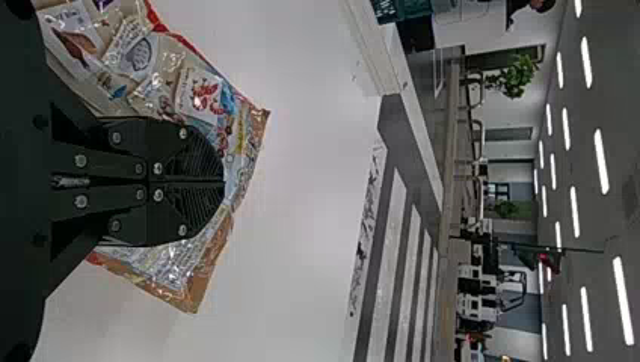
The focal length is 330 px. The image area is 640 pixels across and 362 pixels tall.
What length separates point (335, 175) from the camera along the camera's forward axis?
19.79 inches

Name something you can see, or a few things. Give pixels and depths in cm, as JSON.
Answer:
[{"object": "bag", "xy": [200, 94], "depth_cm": 21.7}]

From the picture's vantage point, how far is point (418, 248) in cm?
459.8

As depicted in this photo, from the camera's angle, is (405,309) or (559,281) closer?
(405,309)

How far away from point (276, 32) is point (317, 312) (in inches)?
14.16

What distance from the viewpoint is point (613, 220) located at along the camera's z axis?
5.231 metres

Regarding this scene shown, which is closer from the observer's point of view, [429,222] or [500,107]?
[429,222]

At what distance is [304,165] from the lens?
42.0 centimetres

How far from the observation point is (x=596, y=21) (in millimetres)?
6254

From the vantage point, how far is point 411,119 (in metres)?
4.155

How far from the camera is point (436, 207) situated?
19.762 feet

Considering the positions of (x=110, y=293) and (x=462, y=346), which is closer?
(x=110, y=293)

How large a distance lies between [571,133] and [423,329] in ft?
20.984

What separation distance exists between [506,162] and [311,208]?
615.00 inches

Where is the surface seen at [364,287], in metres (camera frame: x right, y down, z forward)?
(0.325, 0.892, 2.705)

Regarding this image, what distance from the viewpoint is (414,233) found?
433.8cm

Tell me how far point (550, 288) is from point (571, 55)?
7188mm

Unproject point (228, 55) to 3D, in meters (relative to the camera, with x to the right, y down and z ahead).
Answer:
(-0.089, -0.115, 0.301)
